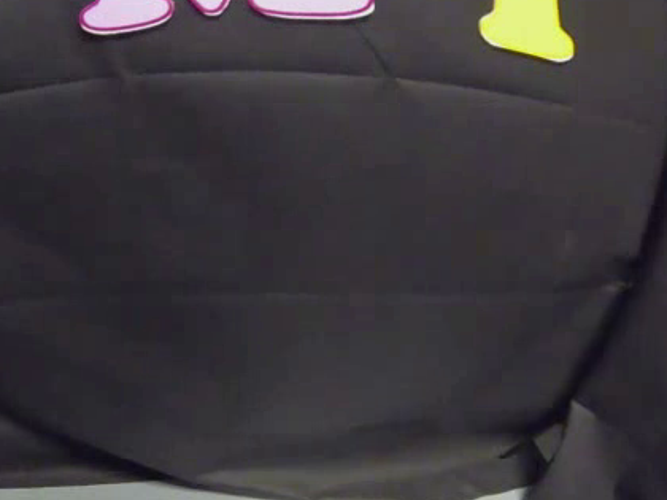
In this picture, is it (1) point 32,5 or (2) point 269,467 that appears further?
(2) point 269,467

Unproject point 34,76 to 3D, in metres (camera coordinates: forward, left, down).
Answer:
(0.487, 0.316, -0.249)

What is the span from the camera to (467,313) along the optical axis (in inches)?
30.27

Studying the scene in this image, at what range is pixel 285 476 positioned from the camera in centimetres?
84.7

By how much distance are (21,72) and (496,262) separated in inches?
27.00

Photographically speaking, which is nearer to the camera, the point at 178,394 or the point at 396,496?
the point at 178,394

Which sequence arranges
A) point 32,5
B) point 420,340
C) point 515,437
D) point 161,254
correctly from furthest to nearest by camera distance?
point 515,437, point 420,340, point 161,254, point 32,5

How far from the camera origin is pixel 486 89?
2.025ft

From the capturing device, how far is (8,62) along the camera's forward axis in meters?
0.472

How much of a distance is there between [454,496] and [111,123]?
1.010 m

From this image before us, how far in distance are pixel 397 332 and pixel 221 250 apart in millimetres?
301

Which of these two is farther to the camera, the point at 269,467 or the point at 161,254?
the point at 269,467

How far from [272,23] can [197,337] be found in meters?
0.480

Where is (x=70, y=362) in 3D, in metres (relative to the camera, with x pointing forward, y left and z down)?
(0.651, 0.381, 0.180)

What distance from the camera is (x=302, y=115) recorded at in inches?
22.88

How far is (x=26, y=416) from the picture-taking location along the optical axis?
0.678 metres

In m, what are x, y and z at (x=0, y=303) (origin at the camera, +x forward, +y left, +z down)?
(0.587, 0.452, 0.069)

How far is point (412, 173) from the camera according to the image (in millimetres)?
644

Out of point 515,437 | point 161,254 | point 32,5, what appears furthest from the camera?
point 515,437

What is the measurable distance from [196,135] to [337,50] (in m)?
0.203

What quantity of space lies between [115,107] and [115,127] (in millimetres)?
28

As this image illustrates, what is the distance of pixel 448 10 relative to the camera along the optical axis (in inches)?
22.20

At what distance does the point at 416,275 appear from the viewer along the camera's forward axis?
2.344 ft
